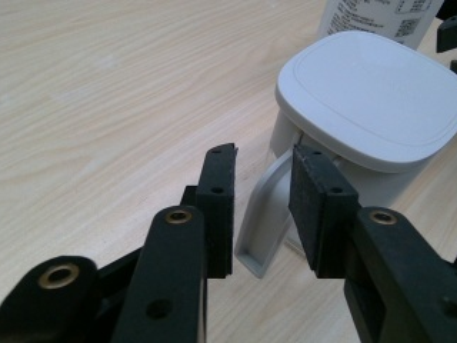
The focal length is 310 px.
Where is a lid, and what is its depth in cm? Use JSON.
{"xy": [377, 102], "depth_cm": 13.0}
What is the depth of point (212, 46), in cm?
34.6
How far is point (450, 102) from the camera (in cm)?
13.7
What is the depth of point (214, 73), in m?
0.317
